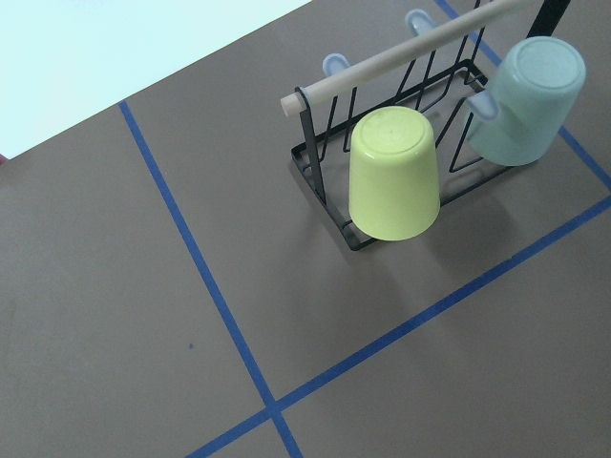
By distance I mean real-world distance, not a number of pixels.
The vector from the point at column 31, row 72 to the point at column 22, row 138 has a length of 12.8 cm.
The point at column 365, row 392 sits 41.3 cm from the camera.
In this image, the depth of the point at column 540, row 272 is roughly 43.4 cm.
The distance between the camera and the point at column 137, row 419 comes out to 42.4 cm.
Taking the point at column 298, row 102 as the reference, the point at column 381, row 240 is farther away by 14.5 cm.
